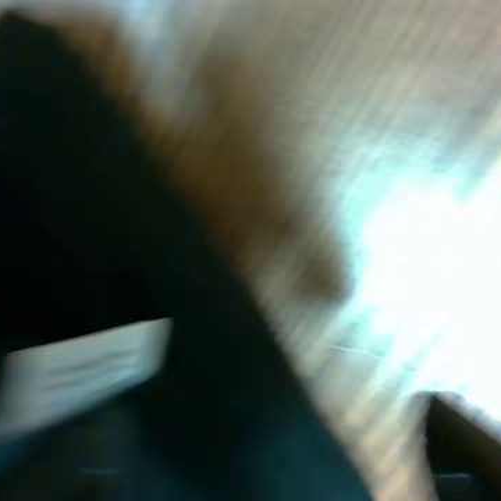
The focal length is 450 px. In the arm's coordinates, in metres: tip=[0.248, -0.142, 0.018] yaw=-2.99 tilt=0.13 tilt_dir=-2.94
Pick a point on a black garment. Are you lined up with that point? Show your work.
Black garment: at (18, 238)
Where the gripper would land: (257, 341)
Error right in the image ≈ -0.052 m
Error up in the image ≈ 0.032 m
Image right, in the arm's axes = (cos(yaw), sin(yaw)) = (cos(-2.99), sin(-2.99)) = (-0.989, -0.151)
Image up, in the arm's axes = (-sin(yaw), cos(yaw)) = (0.151, -0.989)
Move = error right × image right + error up × image up = -0.052 × (-0.989, -0.151) + 0.032 × (0.151, -0.989) = (0.056, -0.024) m
Target = tip + move = (0.248, -0.142) + (0.056, -0.024) = (0.304, -0.166) m
Distance to move = √(0.056² + (-0.024)²) = 0.061 m
Lined up (within 0.02 m)? 0.061 ≥ 0.02, so no
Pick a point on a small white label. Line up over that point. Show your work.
Small white label: at (84, 366)
Where the gripper would land: (257, 341)
Error right in the image ≈ -0.043 m
Error up in the image ≈ -0.002 m
Image right, in the arm's axes = (cos(yaw), sin(yaw)) = (cos(-2.99), sin(-2.99)) = (-0.989, -0.151)
Image up, in the arm's axes = (-sin(yaw), cos(yaw)) = (0.151, -0.989)
Move = error right × image right + error up × image up = -0.043 × (-0.989, -0.151) + (-0.002) × (0.151, -0.989) = (0.042, 0.008) m
Target = tip + move = (0.248, -0.142) + (0.042, 0.008) = (0.290, -0.134) m
Distance to move = √(0.042² + 0.008²) = 0.043 m
Lined up already (within 0.02 m)? 0.043 ≥ 0.02, so no
